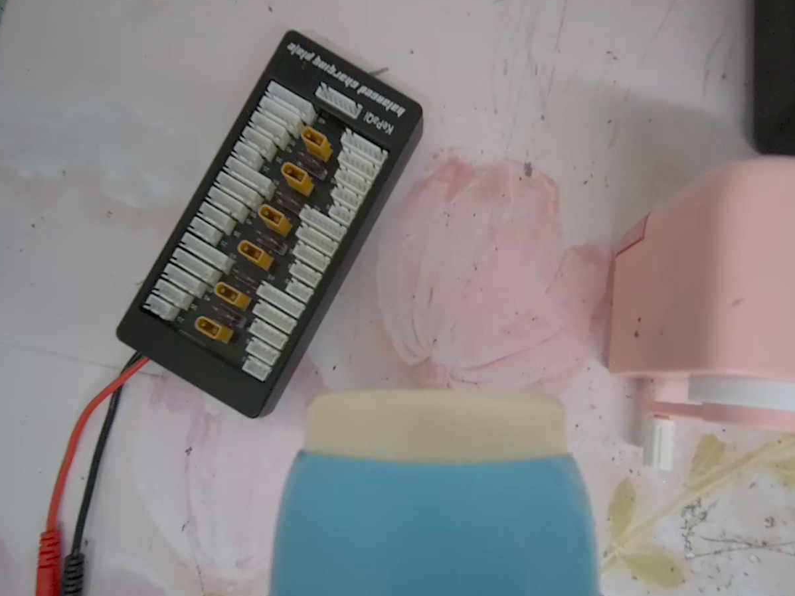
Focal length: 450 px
Prompt: Estimate how far from the lens the pink pencil sharpener @ x=752, y=268 is. I need it in m.
Response: 0.128 metres from the camera.

Prompt: Set the gripper width for the black charging board @ x=211, y=340: how wide is it in m?
Response: Probably around 0.069 metres.

Prompt: The length of the black charging board @ x=211, y=340 is what in m?
Response: Roughly 0.142 metres at its longest.

Prompt: The pink pencil sharpener @ x=752, y=268 to the black charging board @ x=211, y=340, how far in m?
Response: About 0.193 metres, straight-line.

